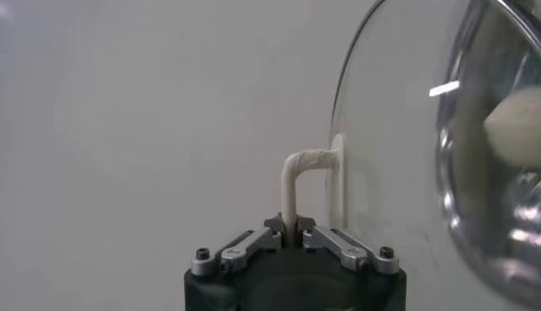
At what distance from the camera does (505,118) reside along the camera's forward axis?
0.253m

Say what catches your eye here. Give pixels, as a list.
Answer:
- glass disc (397, 128)

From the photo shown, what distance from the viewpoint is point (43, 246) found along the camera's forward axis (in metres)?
0.551

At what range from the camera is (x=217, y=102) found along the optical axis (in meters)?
0.559

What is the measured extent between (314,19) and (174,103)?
1.101 feet

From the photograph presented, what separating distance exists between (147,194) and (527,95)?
0.579m

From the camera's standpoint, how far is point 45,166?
1.896 ft

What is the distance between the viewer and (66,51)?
1.957ft

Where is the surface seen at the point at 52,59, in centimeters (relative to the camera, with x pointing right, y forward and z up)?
(-47.5, 59.7, 21.0)

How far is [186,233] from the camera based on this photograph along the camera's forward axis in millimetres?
535

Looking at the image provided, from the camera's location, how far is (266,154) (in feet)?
1.782

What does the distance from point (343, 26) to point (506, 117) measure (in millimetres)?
389

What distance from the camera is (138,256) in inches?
21.10

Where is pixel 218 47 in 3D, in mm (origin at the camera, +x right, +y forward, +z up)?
(-110, 575, 225)

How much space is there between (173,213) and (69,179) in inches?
9.34
